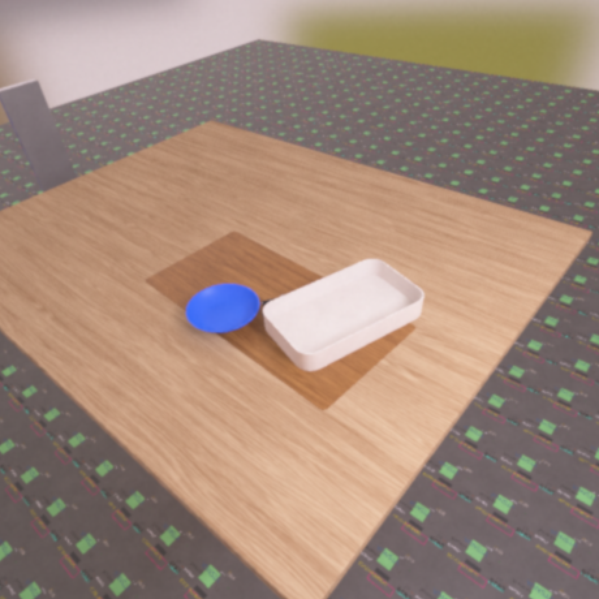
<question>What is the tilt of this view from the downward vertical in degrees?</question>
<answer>50</answer>
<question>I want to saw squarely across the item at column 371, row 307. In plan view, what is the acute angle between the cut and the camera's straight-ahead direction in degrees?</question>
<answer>33</answer>
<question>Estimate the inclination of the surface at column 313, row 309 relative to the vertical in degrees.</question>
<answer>90</answer>
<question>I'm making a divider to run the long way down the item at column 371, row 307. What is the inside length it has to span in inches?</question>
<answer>12</answer>
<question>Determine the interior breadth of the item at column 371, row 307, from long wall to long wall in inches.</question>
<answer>7</answer>
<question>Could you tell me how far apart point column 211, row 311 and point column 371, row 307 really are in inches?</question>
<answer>13</answer>
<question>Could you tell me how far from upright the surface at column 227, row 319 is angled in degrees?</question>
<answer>90</answer>
